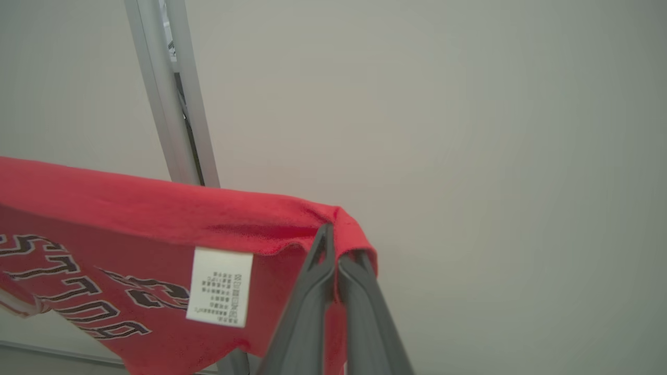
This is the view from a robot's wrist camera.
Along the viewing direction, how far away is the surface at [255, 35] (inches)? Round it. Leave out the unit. 11
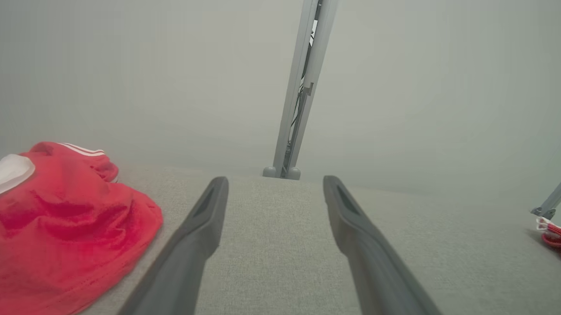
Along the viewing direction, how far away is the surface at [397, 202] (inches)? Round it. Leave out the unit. 17
